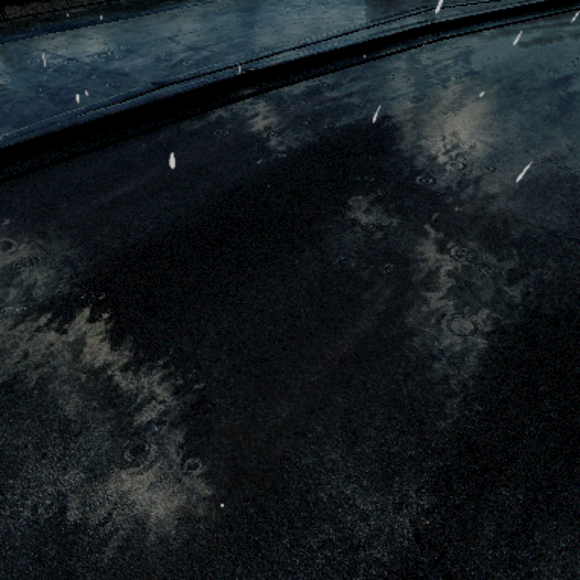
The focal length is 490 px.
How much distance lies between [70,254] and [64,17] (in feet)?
38.5

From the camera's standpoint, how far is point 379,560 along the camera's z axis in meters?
2.74

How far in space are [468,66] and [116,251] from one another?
7.84 m

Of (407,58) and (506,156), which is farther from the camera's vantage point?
(407,58)

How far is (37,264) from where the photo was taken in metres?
5.19

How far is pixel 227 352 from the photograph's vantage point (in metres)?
4.06

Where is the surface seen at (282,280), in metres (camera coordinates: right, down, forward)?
(-0.06, -0.09, 4.71)

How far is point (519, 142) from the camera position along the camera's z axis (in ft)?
22.0

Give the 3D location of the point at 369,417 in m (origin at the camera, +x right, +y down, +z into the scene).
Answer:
(0.58, 0.92, 3.47)

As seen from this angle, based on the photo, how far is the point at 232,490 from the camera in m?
3.14

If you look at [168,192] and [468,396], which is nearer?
[468,396]

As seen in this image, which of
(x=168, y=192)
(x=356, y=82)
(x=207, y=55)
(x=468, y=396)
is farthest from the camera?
(x=207, y=55)

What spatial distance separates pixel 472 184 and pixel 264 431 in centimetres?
414

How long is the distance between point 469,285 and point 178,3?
46.3ft

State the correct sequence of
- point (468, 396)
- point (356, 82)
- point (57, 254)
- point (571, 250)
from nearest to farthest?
point (468, 396) → point (571, 250) → point (57, 254) → point (356, 82)

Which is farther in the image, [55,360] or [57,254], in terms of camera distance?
[57,254]

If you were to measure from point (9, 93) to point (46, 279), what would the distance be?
17.4ft

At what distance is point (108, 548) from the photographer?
115 inches

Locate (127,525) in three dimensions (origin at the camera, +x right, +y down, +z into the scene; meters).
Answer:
(-0.98, 1.44, 3.03)

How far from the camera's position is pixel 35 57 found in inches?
403

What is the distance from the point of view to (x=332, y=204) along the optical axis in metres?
5.73

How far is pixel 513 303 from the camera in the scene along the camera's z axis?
4248 millimetres

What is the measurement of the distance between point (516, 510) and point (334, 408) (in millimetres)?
1340
